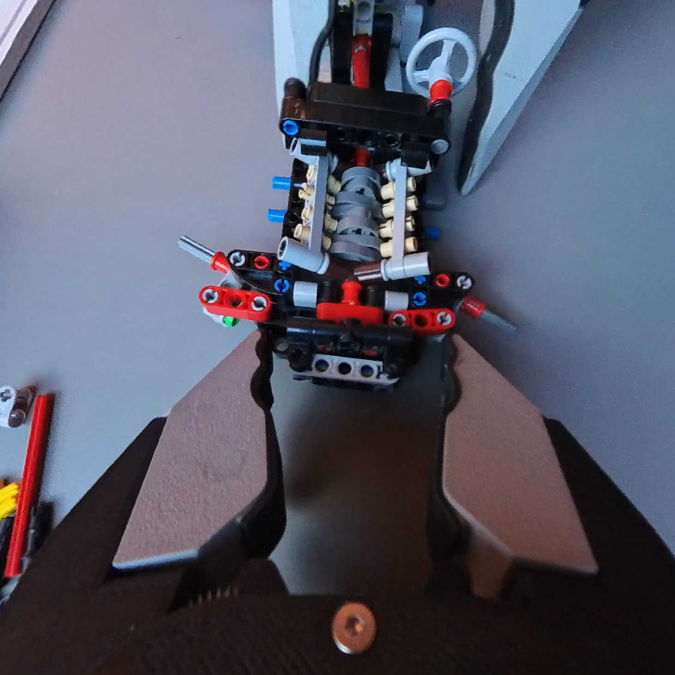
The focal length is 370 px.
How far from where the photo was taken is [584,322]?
151 mm

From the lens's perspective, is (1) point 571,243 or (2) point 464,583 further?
(1) point 571,243

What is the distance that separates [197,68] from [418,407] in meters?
0.20

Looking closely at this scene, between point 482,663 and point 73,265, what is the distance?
0.20 metres

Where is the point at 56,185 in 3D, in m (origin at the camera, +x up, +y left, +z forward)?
(0.068, 0.126, 0.183)

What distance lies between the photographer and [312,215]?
13.0 cm

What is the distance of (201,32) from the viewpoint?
207mm

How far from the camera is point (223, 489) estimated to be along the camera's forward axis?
0.07 metres

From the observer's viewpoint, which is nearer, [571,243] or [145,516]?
[145,516]

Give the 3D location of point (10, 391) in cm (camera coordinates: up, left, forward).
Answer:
(-2.1, 12.2, 14.6)

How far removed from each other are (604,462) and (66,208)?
0.822 feet

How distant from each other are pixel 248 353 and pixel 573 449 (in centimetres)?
9.0

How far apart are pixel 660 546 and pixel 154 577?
0.276 ft

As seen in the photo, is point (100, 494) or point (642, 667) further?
point (100, 494)

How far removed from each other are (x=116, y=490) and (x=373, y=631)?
0.06 meters

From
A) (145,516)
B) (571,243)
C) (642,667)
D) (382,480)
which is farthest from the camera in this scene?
(571,243)

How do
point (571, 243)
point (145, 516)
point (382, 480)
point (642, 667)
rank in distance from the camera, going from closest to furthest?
point (642, 667), point (145, 516), point (382, 480), point (571, 243)

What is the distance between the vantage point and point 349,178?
0.14m

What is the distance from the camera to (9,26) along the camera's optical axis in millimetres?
206

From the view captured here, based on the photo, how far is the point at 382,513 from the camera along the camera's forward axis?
0.13 m

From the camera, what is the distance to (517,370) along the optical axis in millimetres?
147

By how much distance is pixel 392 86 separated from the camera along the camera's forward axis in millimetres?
167

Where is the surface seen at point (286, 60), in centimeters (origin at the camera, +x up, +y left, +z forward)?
(9.5, 1.7, 13.8)
